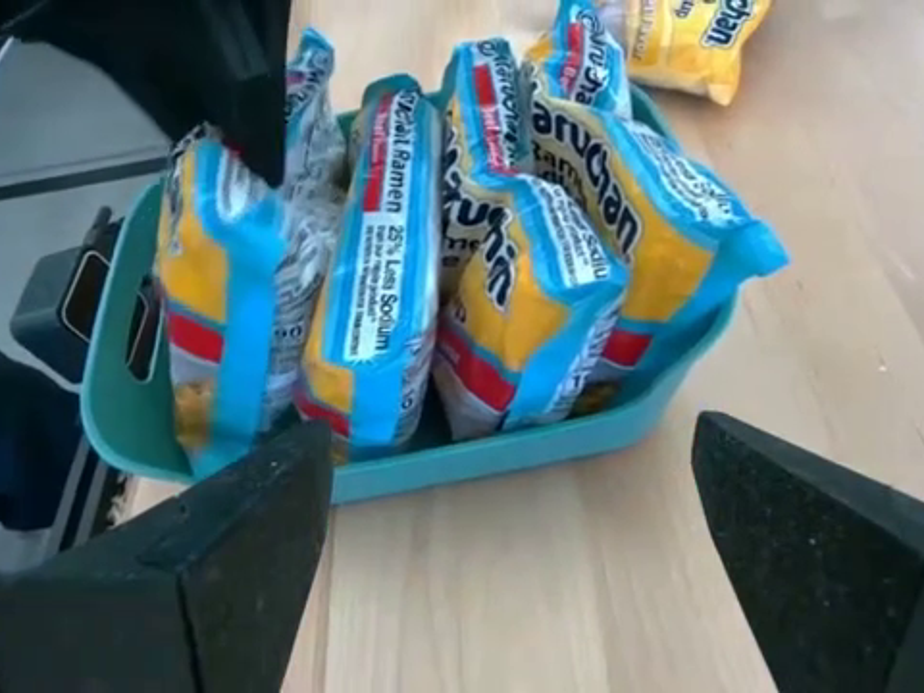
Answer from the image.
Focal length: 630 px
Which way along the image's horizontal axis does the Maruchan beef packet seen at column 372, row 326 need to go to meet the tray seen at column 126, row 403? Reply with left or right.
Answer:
Left.
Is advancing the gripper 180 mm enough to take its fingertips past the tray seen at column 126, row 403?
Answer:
Yes.
